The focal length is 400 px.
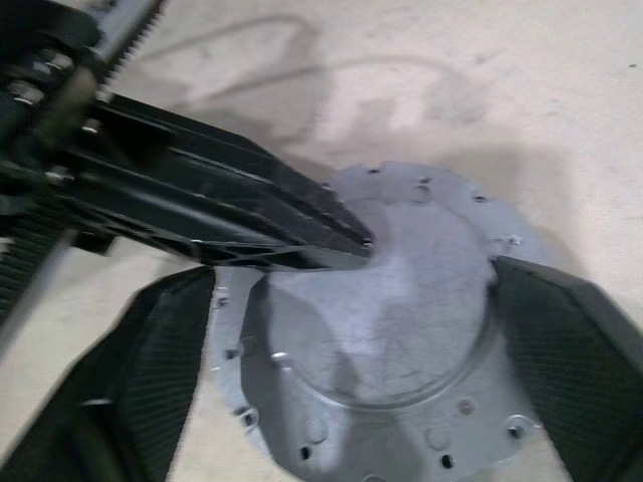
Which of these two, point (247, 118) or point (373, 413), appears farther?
point (247, 118)

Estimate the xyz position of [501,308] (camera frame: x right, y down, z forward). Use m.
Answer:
(0.043, 0.016, 0.093)

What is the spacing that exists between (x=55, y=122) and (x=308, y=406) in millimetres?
80

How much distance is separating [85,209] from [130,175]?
0.012 meters

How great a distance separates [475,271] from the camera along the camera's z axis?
0.099m

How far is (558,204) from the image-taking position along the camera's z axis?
136 millimetres

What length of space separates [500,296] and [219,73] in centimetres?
18.1

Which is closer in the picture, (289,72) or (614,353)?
(614,353)

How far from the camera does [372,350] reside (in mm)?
94

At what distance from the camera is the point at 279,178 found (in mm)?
90

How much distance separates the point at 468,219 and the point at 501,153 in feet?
0.190

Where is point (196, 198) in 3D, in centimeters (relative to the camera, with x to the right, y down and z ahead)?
(-2.5, -0.9, 8.2)

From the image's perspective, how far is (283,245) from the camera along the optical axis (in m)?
0.090

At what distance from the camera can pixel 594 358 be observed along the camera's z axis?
0.065 m

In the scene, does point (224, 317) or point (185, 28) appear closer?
point (224, 317)

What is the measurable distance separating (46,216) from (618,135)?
18.3cm

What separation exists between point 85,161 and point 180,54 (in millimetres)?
171

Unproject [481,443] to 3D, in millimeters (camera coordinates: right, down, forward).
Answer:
(35, 43, 84)

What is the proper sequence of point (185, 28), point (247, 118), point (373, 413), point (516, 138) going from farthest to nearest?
1. point (185, 28)
2. point (247, 118)
3. point (516, 138)
4. point (373, 413)

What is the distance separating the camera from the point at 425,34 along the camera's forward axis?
191 millimetres

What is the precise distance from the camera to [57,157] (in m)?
0.080

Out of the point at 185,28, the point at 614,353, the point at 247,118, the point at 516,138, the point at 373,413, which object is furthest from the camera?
the point at 185,28

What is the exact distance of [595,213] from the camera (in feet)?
0.434
